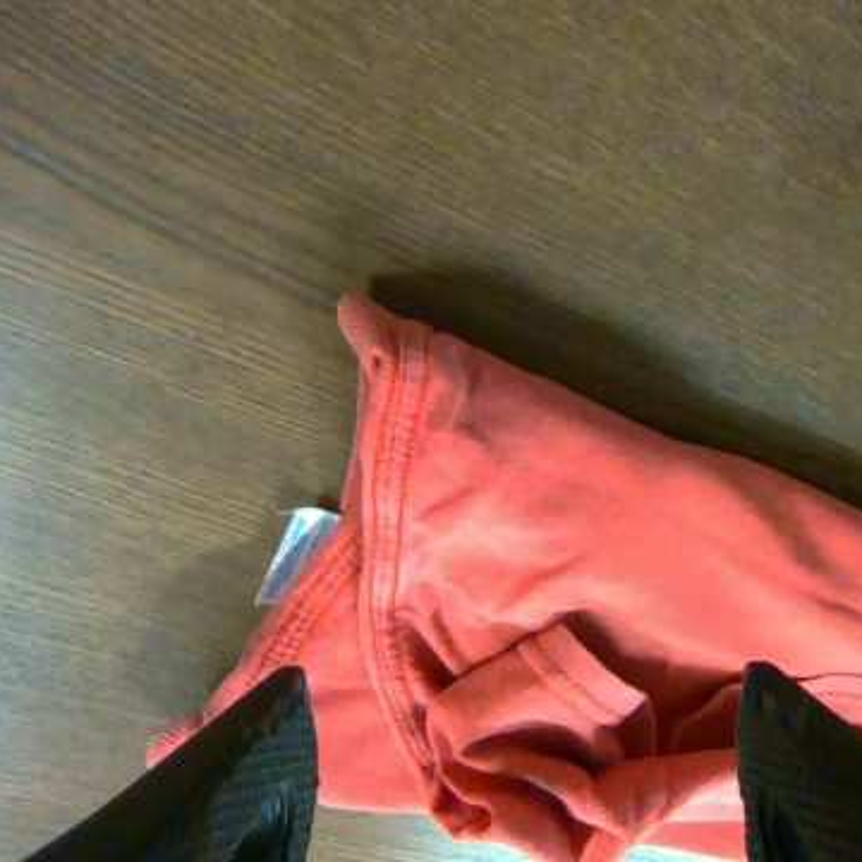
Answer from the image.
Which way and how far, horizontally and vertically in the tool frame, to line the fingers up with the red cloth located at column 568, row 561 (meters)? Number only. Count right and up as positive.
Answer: [0.011, -0.053]
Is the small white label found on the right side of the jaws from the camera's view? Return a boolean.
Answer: False
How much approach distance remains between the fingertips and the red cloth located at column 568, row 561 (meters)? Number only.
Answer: 0.105
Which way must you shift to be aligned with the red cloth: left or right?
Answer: right
